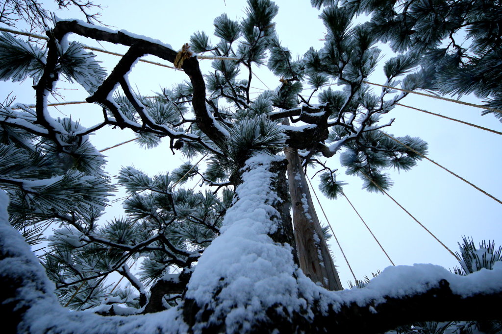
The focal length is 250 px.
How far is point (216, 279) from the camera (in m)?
1.637
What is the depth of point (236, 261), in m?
1.698
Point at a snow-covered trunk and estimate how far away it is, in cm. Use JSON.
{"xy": [248, 259], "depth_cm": 170.5}
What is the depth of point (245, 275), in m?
1.630
